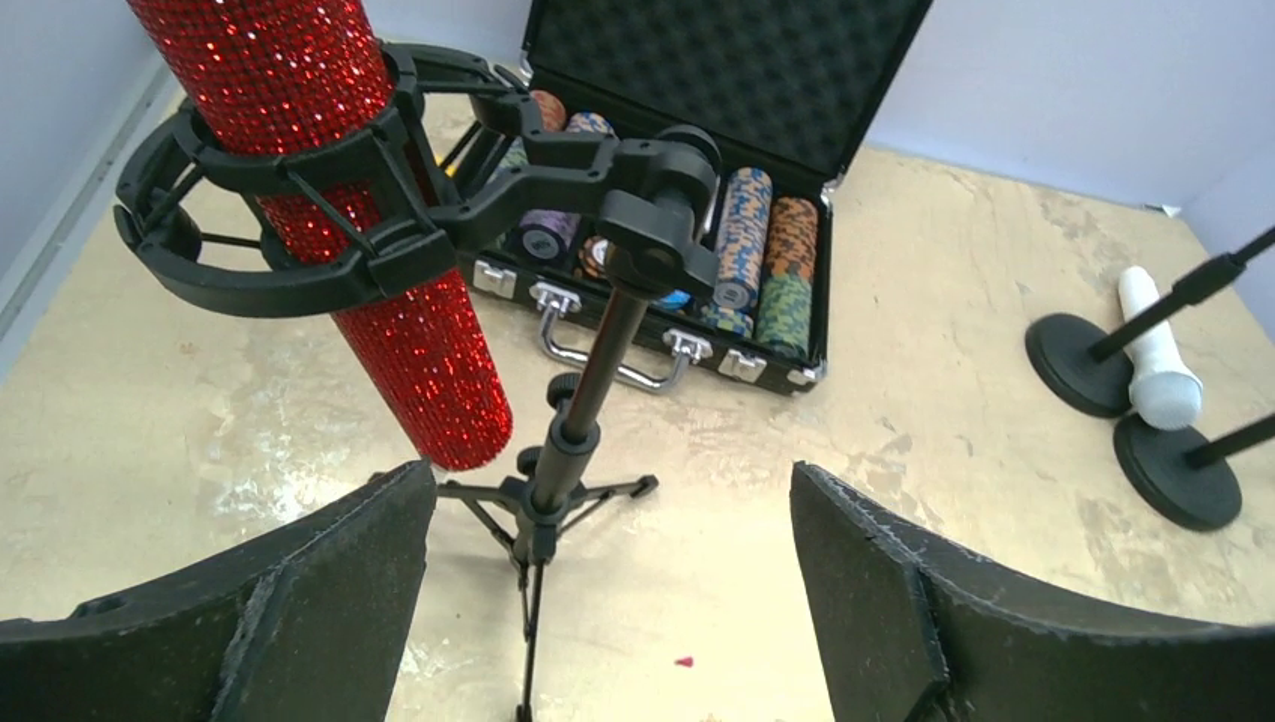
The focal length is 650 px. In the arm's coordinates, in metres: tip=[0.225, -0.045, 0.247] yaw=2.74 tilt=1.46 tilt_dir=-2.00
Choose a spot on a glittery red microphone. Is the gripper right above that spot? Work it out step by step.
Glittery red microphone: at (277, 63)
Where the gripper would land: (512, 668)
Error right in the picture ≈ -0.078 m
Error up in the picture ≈ 0.051 m
Picture right, in the arm's axes = (cos(yaw), sin(yaw)) = (cos(2.74), sin(2.74)) = (-0.920, 0.391)
Picture up, in the arm's axes = (-sin(yaw), cos(yaw)) = (-0.391, -0.920)
Move = error right × picture right + error up × picture up = -0.078 × (-0.920, 0.391) + 0.051 × (-0.391, -0.920) = (0.052, -0.077) m
New position = tip + move = (0.225, -0.045) + (0.052, -0.077) = (0.277, -0.122) m
Length of the move = √(0.052² + (-0.077)²) = 0.093 m
Lined up (within 0.02 m)? 0.093 ≥ 0.02, so no
